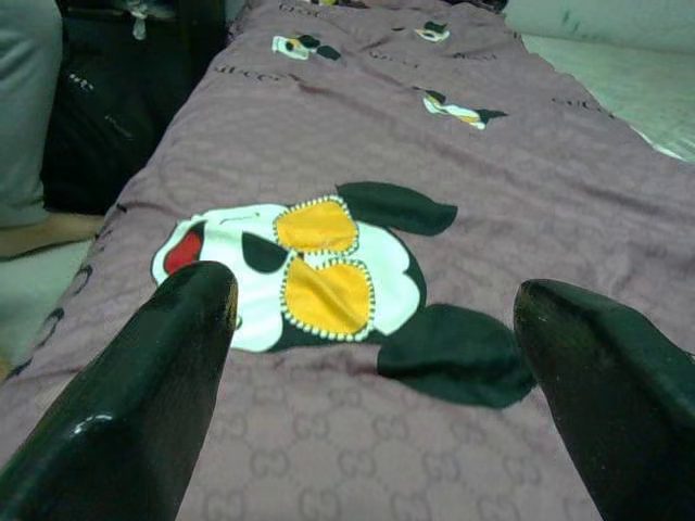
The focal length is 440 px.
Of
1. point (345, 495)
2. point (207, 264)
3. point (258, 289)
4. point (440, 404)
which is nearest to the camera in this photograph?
point (207, 264)

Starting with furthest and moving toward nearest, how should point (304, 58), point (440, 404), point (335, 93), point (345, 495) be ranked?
point (304, 58)
point (335, 93)
point (440, 404)
point (345, 495)

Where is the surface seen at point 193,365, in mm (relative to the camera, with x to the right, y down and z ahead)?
(-26, 17, 74)

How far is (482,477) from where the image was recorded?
0.187 m

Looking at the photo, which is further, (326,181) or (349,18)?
(349,18)

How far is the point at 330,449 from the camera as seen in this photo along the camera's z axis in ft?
0.622

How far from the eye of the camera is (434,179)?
44.8cm

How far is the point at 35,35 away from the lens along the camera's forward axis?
0.737m

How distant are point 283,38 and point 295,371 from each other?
75.3 cm

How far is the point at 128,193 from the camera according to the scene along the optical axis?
39.7 centimetres

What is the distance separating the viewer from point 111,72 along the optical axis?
0.984 meters

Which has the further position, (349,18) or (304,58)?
(349,18)

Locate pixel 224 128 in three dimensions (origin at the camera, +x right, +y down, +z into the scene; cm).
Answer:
(-13.8, -14.6, 49.2)

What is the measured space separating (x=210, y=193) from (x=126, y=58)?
2.724 feet

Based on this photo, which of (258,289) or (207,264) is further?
(258,289)

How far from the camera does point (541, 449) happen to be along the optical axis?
199mm

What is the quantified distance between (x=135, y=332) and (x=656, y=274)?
40.1cm

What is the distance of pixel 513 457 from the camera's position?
0.195 m

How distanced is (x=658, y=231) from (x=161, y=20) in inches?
40.22

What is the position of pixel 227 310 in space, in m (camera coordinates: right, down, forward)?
(-0.026, 0.011, 0.095)

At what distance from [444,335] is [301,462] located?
12.1 centimetres

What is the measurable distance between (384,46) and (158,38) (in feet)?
1.700

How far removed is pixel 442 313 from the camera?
290 millimetres
